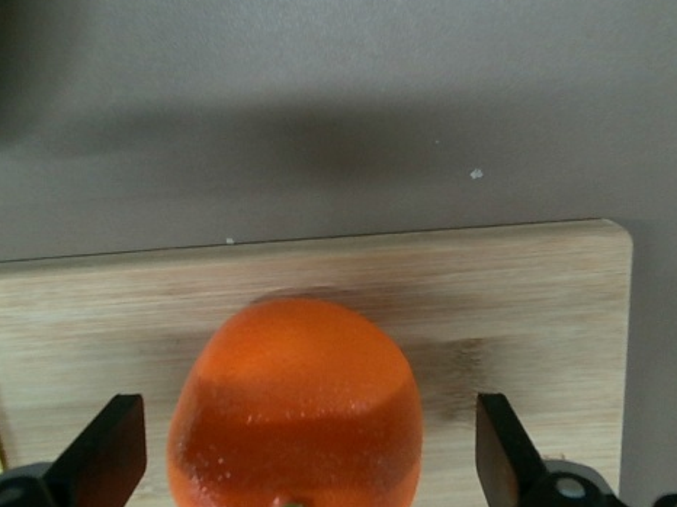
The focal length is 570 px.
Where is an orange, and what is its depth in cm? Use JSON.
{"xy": [295, 435], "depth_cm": 14.1}
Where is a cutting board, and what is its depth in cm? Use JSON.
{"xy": [509, 310], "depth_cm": 19.0}
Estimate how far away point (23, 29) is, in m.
0.18
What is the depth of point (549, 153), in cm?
19.1
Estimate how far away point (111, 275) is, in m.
0.18
